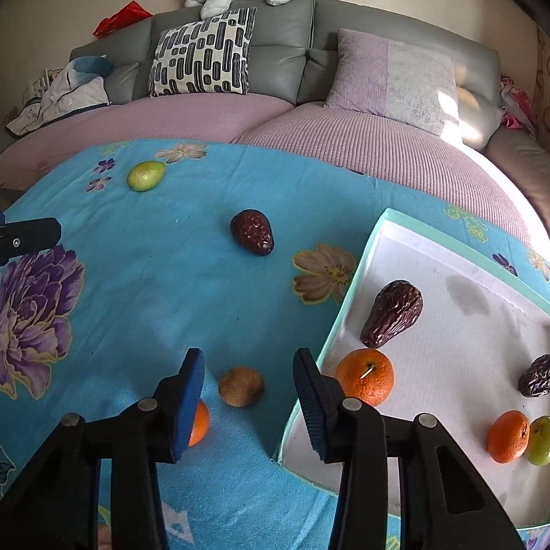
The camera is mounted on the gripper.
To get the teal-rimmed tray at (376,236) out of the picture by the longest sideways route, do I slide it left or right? Left
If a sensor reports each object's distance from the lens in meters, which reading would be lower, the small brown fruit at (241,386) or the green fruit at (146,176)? The small brown fruit
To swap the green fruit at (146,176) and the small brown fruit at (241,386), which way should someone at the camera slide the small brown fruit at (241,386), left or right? Left
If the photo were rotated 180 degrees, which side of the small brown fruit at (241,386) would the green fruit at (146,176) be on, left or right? Right
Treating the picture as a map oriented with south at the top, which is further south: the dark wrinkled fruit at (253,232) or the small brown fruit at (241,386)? The dark wrinkled fruit
